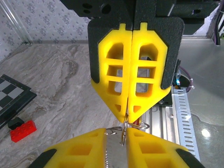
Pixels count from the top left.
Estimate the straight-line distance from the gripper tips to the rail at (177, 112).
About 0.368m.
